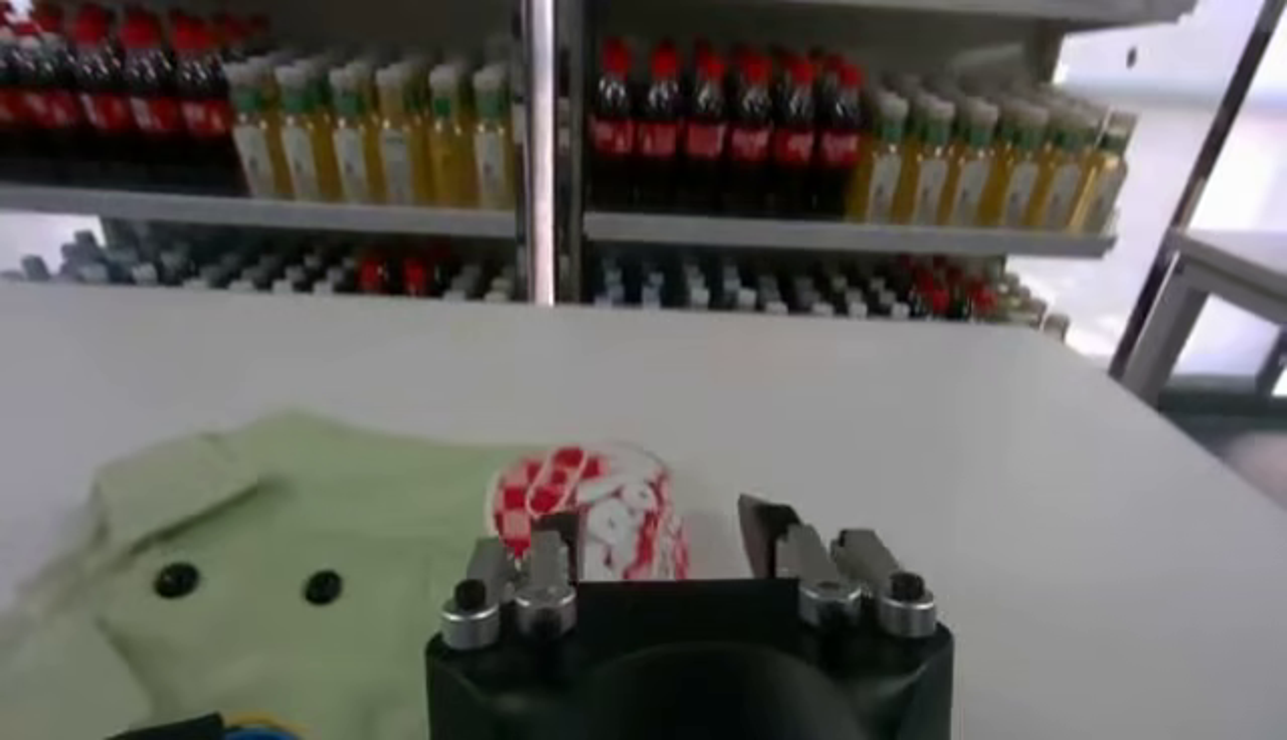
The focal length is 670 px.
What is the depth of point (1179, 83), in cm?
146.9
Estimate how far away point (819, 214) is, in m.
1.096
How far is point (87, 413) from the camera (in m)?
0.392
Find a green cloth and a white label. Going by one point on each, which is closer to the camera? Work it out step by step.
Green cloth: pixel (274, 501), depth: about 33.7 cm
White label: pixel (296, 141), depth: about 101.2 cm
Compare the depths: 33.7 < 101.2
Answer: green cloth
